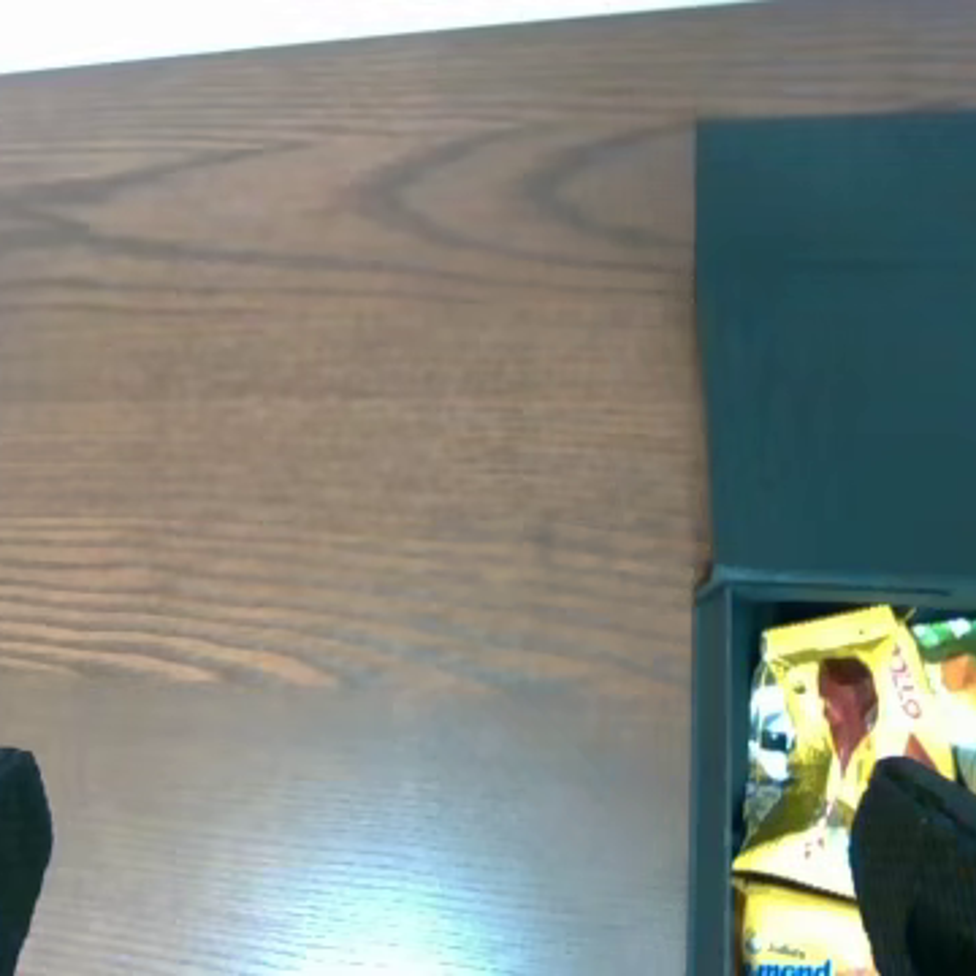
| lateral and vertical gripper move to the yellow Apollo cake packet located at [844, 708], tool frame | Right 6 inches; down 6 inches. |
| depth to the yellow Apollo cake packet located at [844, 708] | 13 inches. |
